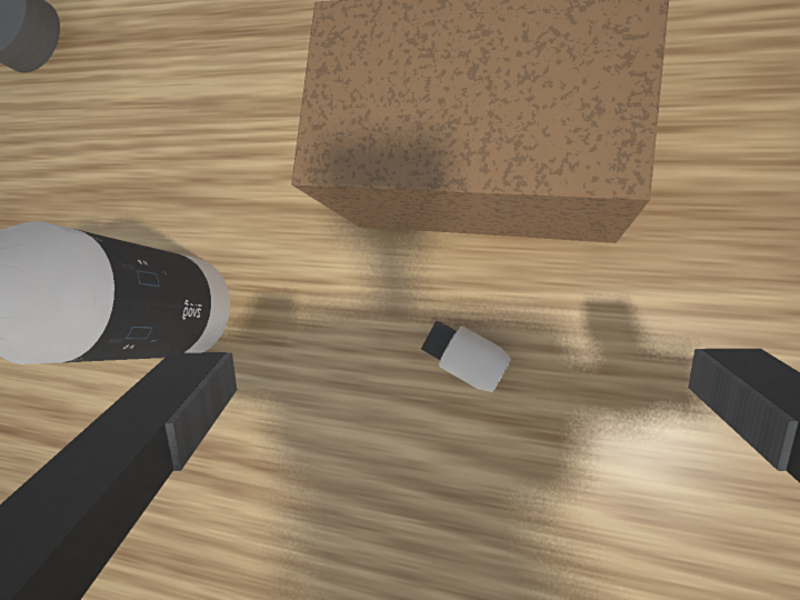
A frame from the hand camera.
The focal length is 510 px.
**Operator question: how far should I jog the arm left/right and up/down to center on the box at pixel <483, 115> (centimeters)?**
1.0cm right, then 5.8cm up

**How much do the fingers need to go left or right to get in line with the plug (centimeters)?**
1.1cm right

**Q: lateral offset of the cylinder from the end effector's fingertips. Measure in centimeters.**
22.3cm left

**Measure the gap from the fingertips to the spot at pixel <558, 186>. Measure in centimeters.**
Roughly 6.4cm

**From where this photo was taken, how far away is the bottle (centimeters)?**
Roughly 17.6cm

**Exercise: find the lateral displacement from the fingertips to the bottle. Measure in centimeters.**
11.9cm left

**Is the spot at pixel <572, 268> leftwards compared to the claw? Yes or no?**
No

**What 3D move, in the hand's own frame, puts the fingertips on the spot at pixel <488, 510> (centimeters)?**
2.1cm right, then 9.5cm down, then 6.4cm forward

